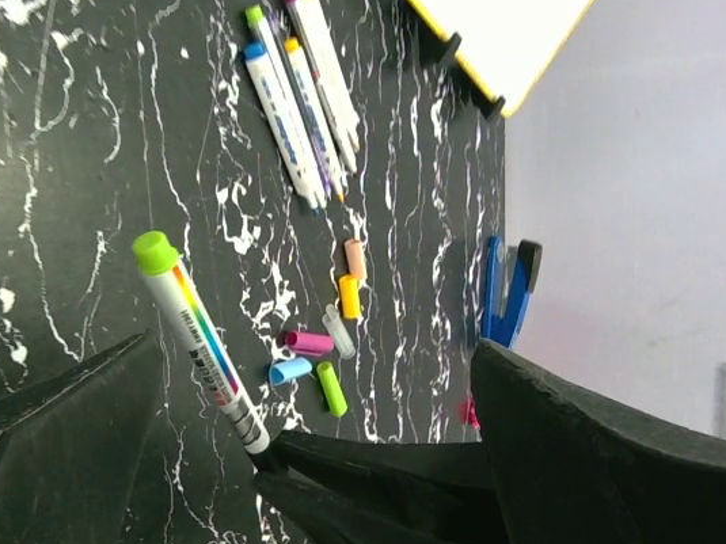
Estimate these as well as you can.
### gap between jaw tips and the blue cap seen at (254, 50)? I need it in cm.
21.0

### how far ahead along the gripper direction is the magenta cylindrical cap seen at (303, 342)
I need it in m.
0.109

